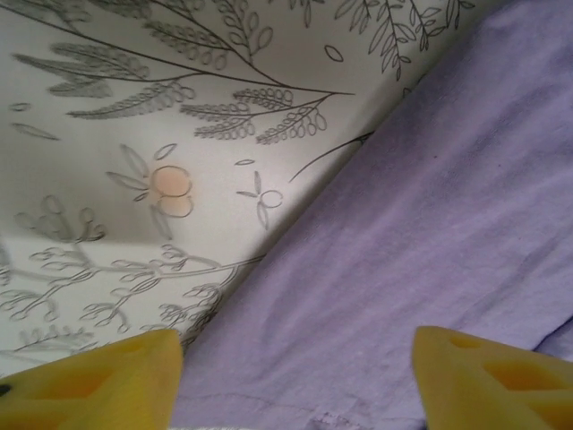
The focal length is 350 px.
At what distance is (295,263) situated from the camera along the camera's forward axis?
0.123 metres

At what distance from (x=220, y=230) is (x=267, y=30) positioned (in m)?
0.059

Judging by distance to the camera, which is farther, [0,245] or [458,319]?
[458,319]

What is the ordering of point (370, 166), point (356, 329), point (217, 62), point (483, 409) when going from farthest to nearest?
point (356, 329), point (370, 166), point (217, 62), point (483, 409)

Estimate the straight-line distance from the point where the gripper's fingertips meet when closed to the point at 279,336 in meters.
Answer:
0.056

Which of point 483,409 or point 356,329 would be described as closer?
point 483,409

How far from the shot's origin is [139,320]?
12.7 centimetres

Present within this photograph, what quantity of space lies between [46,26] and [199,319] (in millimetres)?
101

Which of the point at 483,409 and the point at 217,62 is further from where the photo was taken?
the point at 217,62

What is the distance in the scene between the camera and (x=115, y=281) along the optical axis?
11.4cm

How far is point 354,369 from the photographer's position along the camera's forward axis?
0.585ft

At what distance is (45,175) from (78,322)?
6.0 cm

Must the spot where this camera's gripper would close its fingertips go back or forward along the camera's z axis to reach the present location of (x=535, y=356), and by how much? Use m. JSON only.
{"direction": "back", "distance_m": 0.023}

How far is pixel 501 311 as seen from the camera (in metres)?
0.171

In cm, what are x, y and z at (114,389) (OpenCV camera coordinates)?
(-3.2, 3.2, 6.3)

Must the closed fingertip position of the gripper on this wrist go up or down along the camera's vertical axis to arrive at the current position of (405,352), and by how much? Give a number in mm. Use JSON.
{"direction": "down", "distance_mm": 35}

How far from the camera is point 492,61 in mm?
94

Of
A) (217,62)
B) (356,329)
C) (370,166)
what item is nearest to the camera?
(217,62)

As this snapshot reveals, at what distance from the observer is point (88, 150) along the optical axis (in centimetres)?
8.8

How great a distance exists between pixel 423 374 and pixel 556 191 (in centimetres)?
9.1

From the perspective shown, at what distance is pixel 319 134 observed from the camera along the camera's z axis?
9.7cm

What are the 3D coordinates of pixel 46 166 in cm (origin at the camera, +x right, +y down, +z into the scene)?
(-6.2, -1.3, 8.8)

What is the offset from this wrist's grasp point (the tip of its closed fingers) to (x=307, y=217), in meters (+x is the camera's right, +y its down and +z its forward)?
(0.004, -0.034, 0.019)

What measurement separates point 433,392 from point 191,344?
0.096m

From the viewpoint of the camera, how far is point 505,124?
0.349ft

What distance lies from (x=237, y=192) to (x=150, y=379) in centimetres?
5.3

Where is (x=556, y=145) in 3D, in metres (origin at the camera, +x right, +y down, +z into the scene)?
(0.089, -0.023, 0.115)
